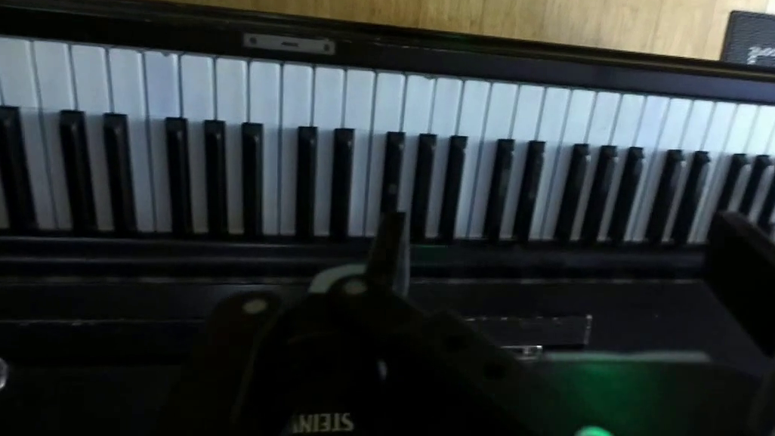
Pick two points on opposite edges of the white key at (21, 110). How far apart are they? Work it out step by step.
Actual size ≈ 14.2 cm
Edges: (11, 39), (39, 227)
Size in pixels = √((39 - 11)² + (227 - 39)²) = 190 px
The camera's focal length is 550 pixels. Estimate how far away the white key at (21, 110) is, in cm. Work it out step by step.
Distance from the camera = focal length · actual size / size in pixels = 550 · 14.2 / 190 = 41.1 cm
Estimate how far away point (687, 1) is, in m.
1.27
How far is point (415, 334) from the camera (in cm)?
9.3
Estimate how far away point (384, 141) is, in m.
0.46
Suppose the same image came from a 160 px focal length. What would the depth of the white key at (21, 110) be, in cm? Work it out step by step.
Distance from the camera = focal length · actual size / size in pixels = 160 · 14.2 / 190 = 12.0 cm
